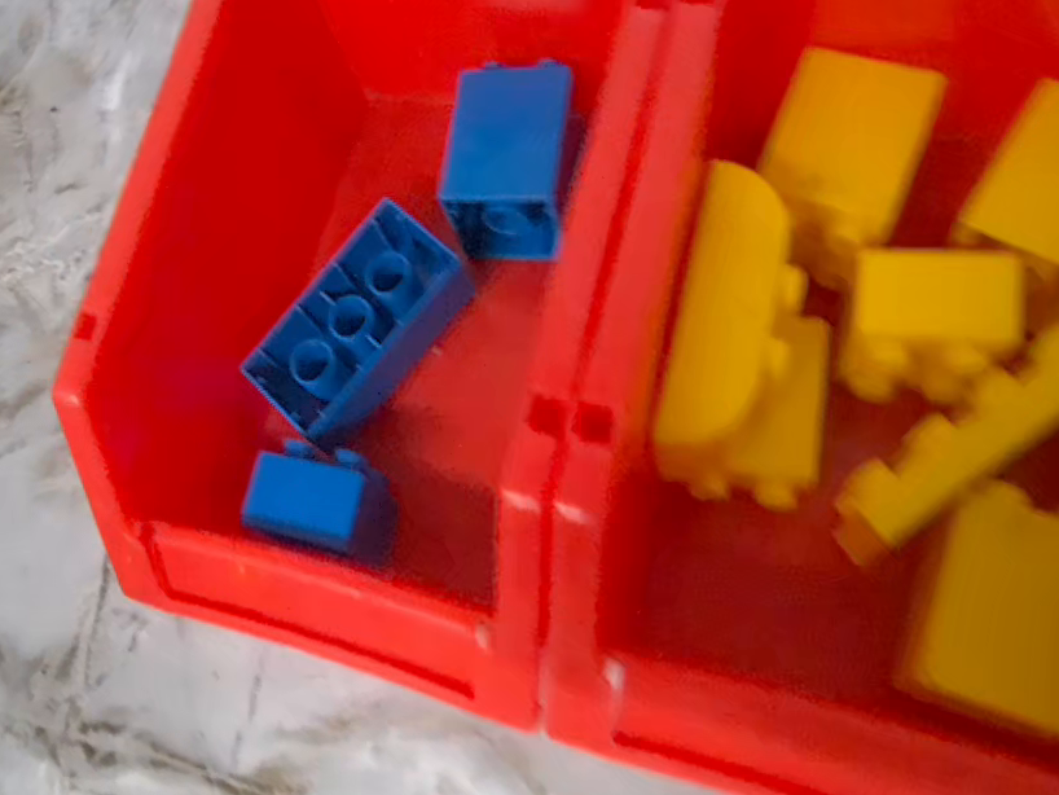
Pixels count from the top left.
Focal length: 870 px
If this photo were flipped top-to-bottom, which side of the blue brick near 387,295 would the yellow brick near 1035,582 be on: right or left?
=> right
Taking error as where the robot ended minus where it should be, in image x increasing rightward: if it should be at the yellow brick near 1035,582 but ended at the blue brick near 387,295, is the error positive or negative?
=> negative
